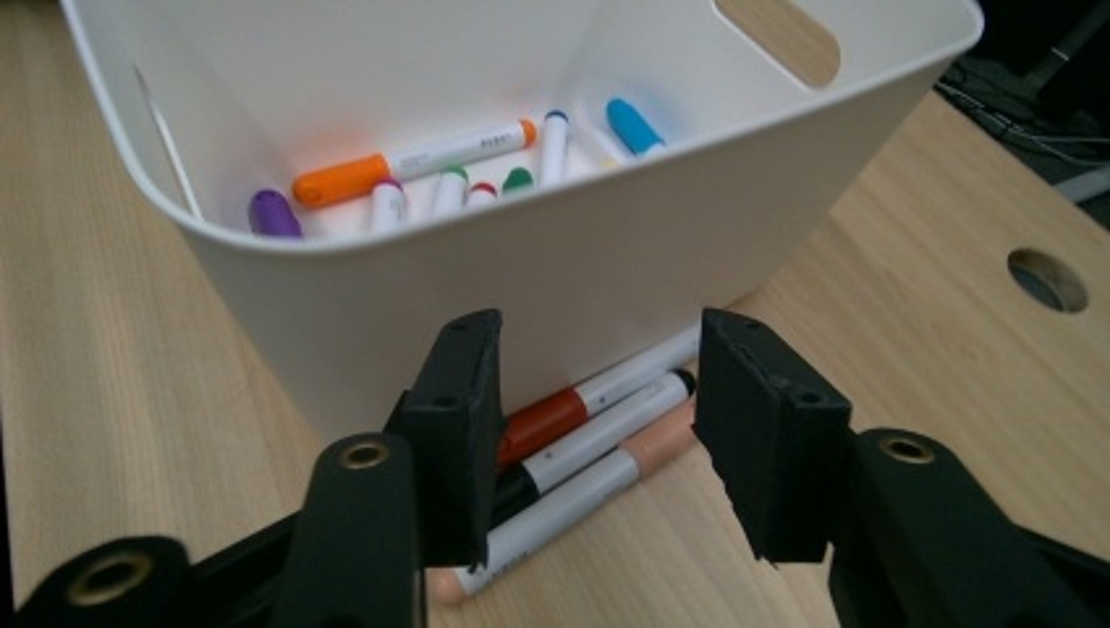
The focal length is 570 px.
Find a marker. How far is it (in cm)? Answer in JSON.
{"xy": [341, 181], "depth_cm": 27.9}
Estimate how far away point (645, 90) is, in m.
0.334
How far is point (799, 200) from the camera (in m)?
0.201
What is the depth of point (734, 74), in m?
0.286
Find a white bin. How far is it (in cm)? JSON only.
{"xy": [294, 85], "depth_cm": 25.3}
